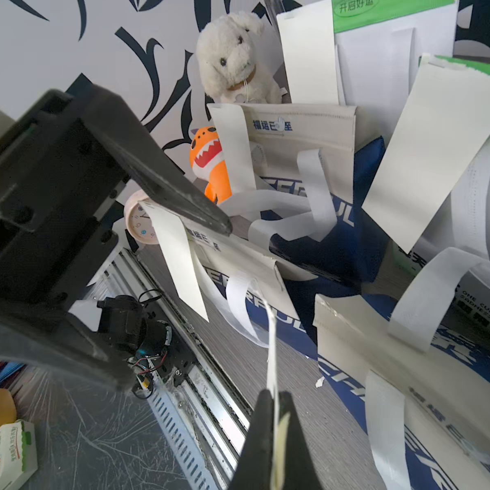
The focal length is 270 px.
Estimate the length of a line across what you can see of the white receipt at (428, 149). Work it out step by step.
Physical size ≈ 6.6 cm
Opposite edges: (395, 129), (463, 171)
Apparent size = √((463 - 395)² + (171 - 129)²) = 80 px
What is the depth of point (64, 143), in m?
0.129
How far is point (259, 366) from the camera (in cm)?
45.2
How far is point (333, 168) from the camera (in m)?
0.277
